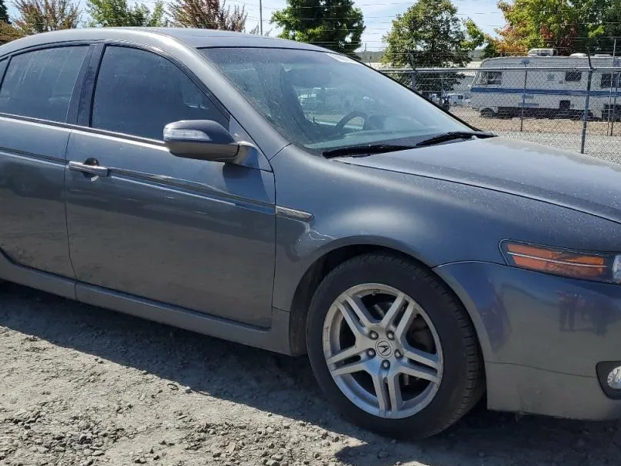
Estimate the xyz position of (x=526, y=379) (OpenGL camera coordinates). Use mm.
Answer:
(792, -535, -2885)

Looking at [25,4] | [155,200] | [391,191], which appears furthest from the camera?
[25,4]

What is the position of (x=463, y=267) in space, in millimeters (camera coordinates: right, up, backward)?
(566, -129, -2926)

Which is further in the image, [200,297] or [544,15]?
[544,15]

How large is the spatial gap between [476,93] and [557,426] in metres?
28.8

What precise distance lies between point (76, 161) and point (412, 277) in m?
1.97

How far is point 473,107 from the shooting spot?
2963 centimetres

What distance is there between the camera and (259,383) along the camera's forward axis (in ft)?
12.6

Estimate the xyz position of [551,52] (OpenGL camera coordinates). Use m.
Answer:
(9.94, 7.41, -33.22)

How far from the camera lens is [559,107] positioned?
25.7 metres

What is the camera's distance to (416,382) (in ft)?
10.6

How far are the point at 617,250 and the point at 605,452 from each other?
34.7 inches

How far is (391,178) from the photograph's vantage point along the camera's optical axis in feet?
10.6

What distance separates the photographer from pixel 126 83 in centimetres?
409

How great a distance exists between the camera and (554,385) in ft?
9.41

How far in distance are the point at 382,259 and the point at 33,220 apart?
7.06 ft

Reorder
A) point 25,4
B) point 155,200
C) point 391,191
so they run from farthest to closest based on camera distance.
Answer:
1. point 25,4
2. point 155,200
3. point 391,191

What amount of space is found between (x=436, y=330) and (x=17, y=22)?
149ft

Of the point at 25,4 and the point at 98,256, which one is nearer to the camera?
the point at 98,256

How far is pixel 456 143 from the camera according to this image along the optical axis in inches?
155

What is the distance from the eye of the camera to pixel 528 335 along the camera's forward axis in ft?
9.31

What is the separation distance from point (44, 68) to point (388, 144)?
2083 mm
